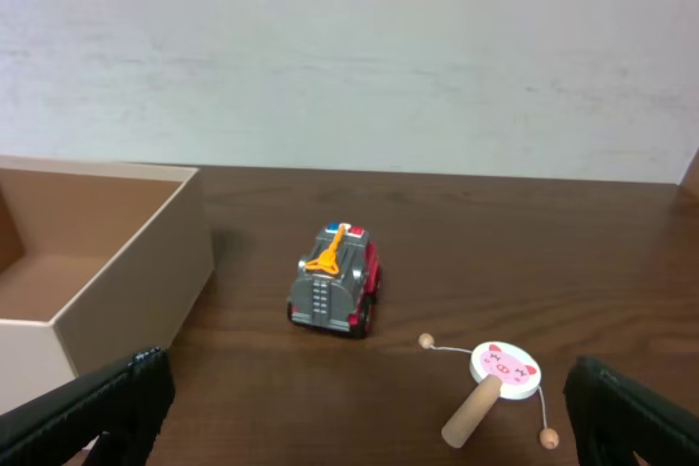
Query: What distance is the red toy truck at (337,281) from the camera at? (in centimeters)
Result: 29.2
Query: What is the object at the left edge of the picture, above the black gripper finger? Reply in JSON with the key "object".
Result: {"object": "open box"}
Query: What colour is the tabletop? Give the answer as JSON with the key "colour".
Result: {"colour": "brown"}
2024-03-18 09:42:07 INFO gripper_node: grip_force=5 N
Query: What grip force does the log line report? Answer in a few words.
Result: 5 N
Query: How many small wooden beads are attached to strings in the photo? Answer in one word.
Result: Two
